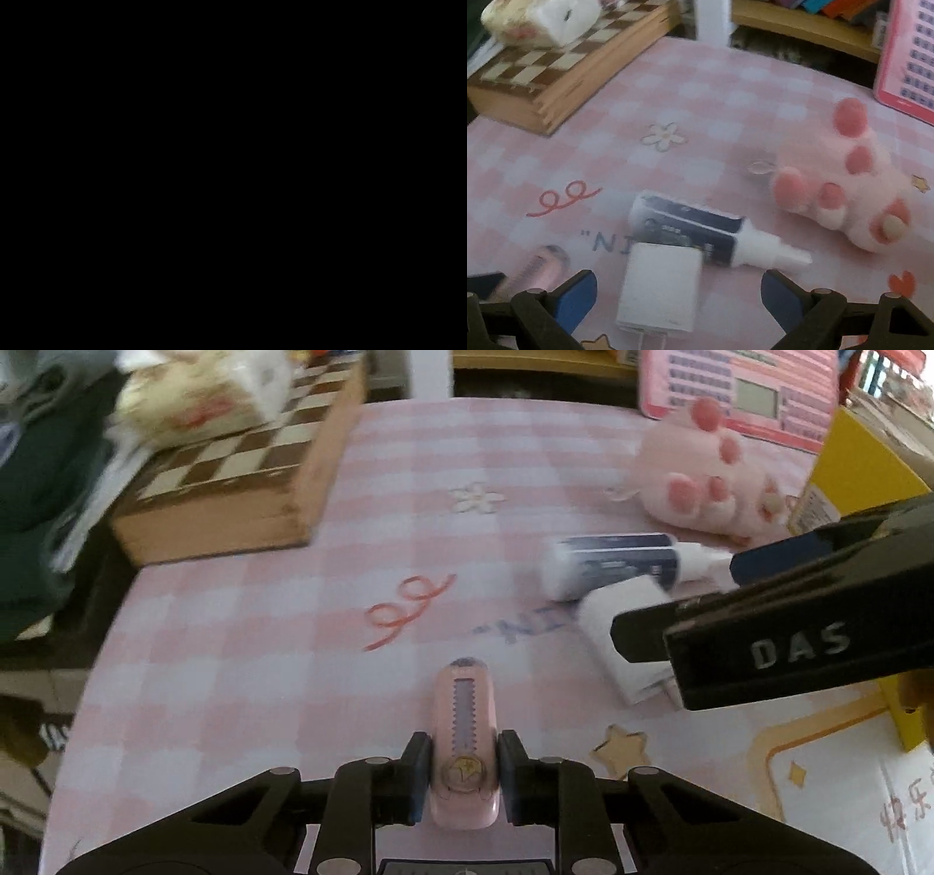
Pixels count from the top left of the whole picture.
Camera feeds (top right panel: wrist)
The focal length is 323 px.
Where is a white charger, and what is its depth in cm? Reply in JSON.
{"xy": [660, 290], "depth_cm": 17.4}
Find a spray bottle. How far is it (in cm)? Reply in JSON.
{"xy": [688, 231], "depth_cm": 19.0}
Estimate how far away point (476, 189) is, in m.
0.264
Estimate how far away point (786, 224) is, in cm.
22.2
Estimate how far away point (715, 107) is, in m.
0.305
